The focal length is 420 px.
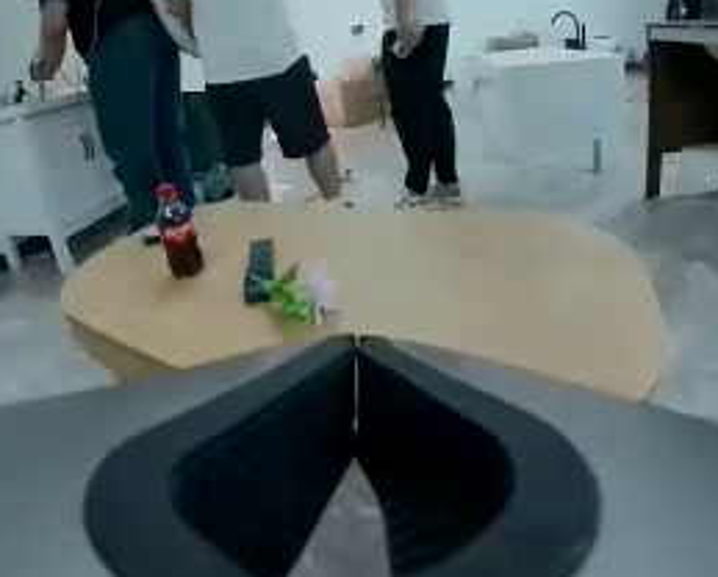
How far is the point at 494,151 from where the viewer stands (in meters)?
2.553

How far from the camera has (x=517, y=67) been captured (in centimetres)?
200.6

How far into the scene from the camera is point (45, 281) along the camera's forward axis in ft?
5.834

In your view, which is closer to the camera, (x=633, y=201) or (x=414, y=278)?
(x=414, y=278)

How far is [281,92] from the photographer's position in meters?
1.359

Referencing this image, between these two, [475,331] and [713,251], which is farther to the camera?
[713,251]

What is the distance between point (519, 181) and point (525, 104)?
0.492 m

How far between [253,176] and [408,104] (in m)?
0.779

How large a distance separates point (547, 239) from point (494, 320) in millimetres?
220

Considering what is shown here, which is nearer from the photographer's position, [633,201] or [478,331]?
[478,331]

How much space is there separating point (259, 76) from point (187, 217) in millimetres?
888

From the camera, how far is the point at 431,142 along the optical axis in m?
1.882

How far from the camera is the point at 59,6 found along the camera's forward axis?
4.040 feet

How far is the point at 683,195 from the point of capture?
5.186 feet

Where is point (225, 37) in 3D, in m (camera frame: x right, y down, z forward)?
(-0.480, -0.840, 1.231)

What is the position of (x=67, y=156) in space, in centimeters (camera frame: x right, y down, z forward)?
(-139.0, -53.0, 169.4)

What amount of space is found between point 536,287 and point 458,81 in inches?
208.06

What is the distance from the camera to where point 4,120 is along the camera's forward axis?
4.694 feet

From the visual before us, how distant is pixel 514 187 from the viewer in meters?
2.021

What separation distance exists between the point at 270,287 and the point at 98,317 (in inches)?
11.81

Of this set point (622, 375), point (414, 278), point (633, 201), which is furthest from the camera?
point (633, 201)

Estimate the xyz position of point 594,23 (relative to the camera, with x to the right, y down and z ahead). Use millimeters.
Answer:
(3187, -3258, 4270)

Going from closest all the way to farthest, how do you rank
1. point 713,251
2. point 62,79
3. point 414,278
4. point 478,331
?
point 478,331, point 414,278, point 713,251, point 62,79
